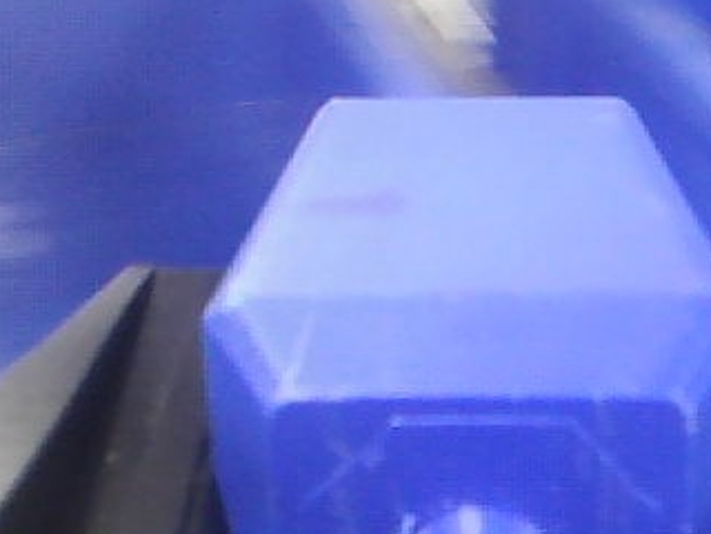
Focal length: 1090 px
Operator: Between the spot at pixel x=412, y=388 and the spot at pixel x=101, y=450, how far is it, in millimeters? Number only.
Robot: 28
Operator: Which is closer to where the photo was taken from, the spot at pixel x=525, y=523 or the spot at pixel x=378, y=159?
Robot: spot at pixel x=525, y=523
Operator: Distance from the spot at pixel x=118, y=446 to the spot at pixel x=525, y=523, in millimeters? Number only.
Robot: 33
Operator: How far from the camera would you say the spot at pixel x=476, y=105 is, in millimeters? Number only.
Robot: 125
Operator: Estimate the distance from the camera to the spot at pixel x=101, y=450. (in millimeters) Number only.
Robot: 92
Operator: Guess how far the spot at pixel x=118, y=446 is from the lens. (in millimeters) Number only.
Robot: 93
